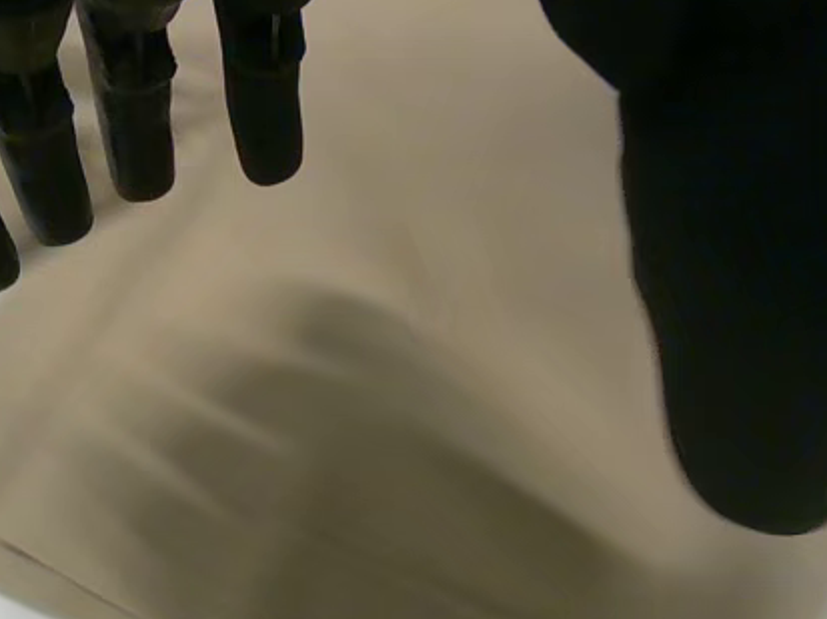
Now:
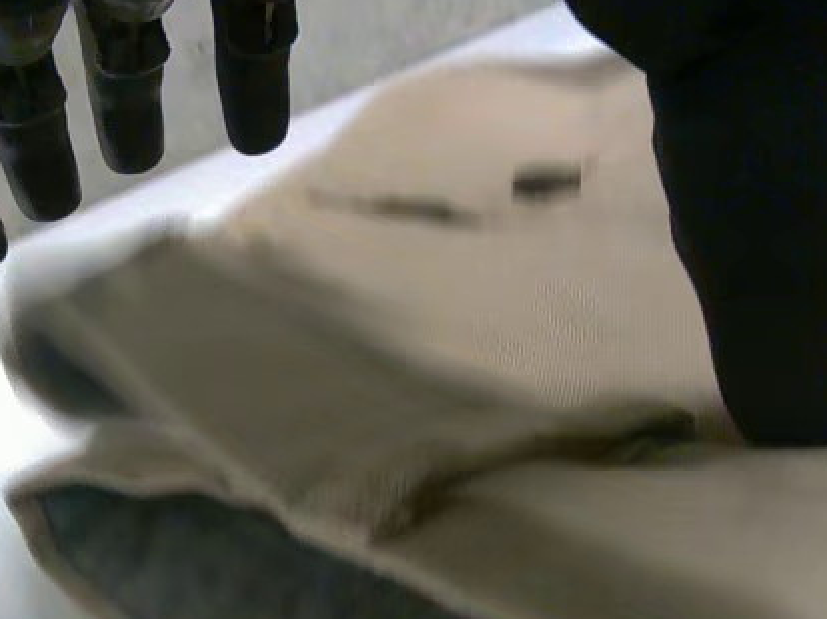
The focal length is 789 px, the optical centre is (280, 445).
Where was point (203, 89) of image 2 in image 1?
out of view
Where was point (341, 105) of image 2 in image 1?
out of view
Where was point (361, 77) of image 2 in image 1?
out of view
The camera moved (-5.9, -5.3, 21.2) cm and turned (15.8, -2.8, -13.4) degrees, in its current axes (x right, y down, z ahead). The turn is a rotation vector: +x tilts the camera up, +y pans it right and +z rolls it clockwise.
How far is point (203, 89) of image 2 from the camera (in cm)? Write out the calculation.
Same point in image 1: out of view, so can't triangulate
Depth: about 62.6 cm
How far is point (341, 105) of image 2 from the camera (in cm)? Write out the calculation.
Same point in image 1: out of view, so can't triangulate
Depth: about 67.4 cm
